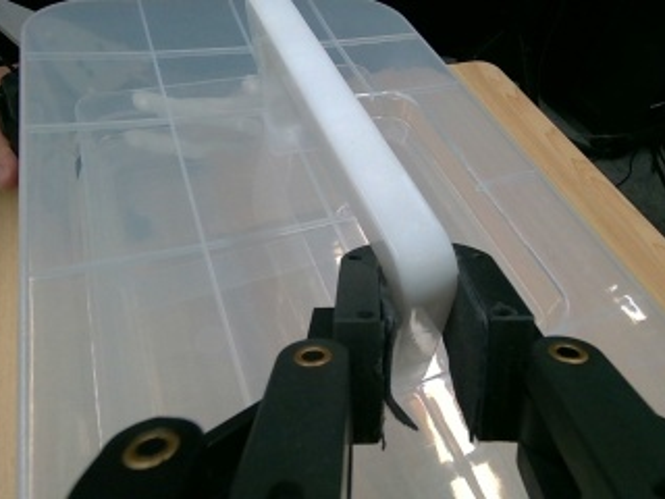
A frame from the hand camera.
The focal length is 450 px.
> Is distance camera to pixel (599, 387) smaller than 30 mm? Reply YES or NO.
NO.
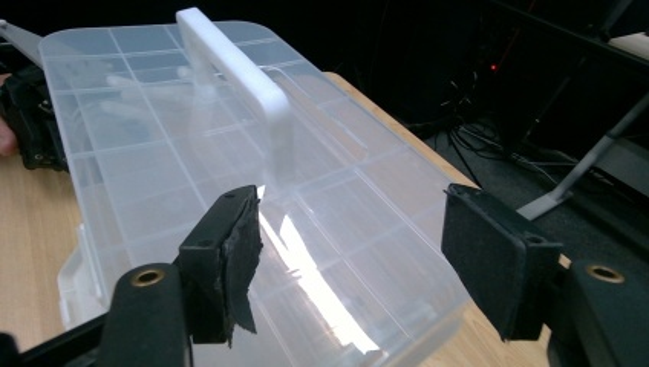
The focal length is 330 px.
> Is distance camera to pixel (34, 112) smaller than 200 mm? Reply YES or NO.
NO.
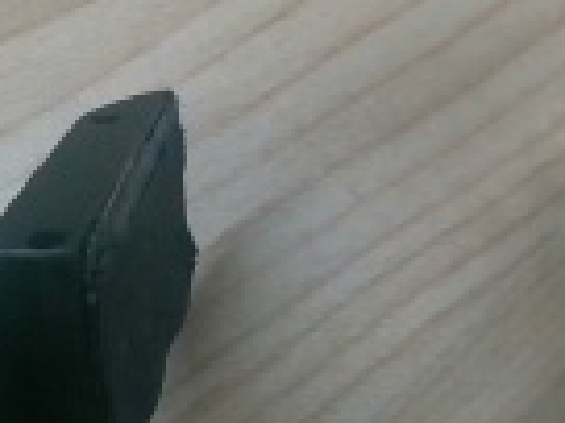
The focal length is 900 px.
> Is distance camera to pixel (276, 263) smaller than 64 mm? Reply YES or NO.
NO.
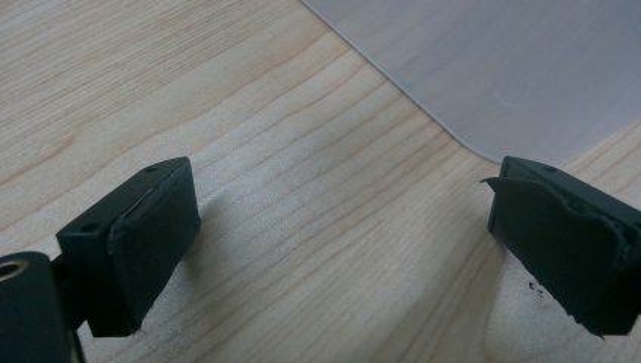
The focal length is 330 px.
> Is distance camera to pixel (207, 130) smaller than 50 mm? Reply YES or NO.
NO.
